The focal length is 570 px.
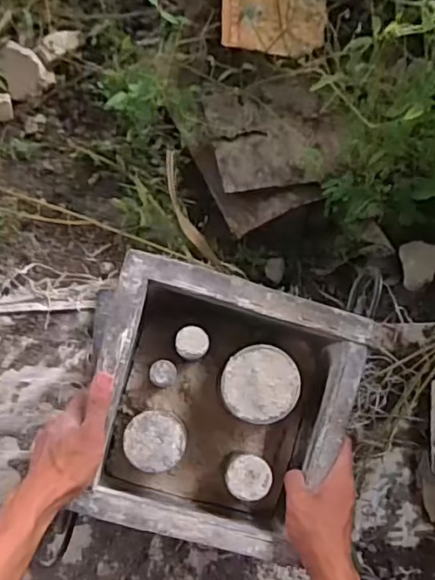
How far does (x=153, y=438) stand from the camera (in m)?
0.526

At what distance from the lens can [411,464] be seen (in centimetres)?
64.7

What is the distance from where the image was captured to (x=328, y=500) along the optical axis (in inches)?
19.68

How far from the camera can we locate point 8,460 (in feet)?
2.068

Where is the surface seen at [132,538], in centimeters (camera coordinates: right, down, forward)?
(-10.1, 29.1, 62.4)

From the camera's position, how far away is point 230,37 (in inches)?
27.00

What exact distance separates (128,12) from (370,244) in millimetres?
383

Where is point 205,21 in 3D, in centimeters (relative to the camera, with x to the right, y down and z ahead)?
(-1.3, -27.2, 70.0)

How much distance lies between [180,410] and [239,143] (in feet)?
0.979

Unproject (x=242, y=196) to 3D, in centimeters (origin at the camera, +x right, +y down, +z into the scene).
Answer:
(2.8, -9.2, 66.9)

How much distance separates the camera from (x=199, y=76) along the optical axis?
708 mm

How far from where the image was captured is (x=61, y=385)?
25.58 inches

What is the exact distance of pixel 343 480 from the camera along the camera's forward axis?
0.514 m

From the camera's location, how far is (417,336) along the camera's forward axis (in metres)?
0.675
